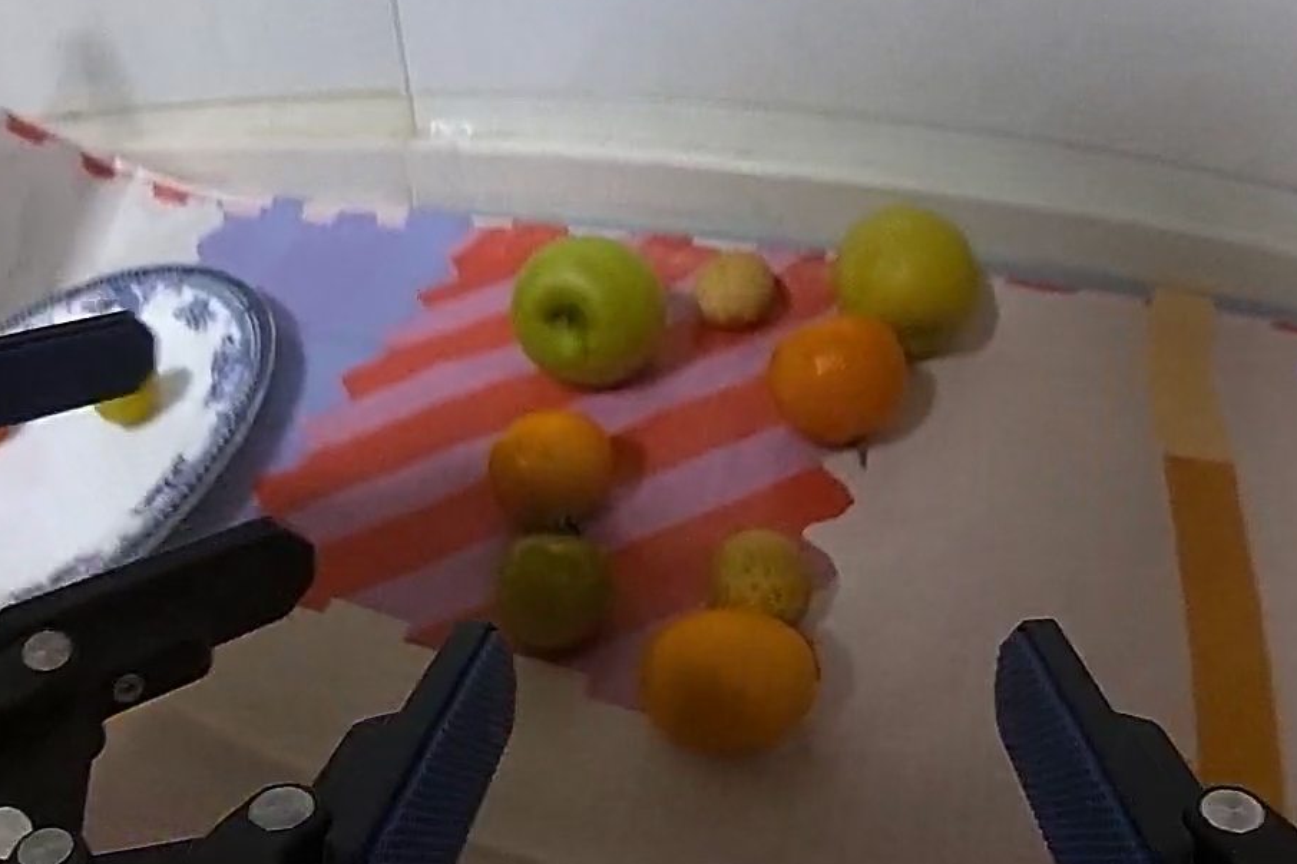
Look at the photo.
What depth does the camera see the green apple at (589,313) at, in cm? Approx. 26.3 cm
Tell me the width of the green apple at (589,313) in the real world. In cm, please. Approx. 5.1 cm
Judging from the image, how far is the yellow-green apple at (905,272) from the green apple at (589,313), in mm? Approx. 98 mm
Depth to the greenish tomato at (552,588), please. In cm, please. Approx. 20.0 cm
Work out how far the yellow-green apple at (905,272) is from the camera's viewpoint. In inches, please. Approx. 10.7 in
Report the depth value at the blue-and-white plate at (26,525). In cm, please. Approx. 22.6 cm
